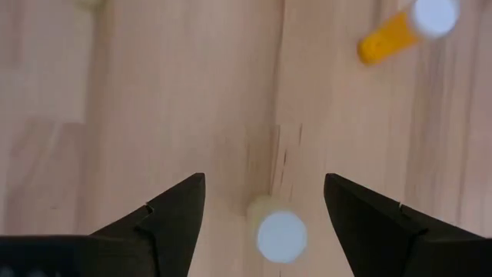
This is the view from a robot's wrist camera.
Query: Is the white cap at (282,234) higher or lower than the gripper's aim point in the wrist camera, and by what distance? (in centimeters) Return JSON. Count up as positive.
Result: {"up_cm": -3.3}
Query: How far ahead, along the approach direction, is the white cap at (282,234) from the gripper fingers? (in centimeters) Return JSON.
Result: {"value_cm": 0.6}
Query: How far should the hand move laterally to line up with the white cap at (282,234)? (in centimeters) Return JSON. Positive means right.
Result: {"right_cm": 0.8}
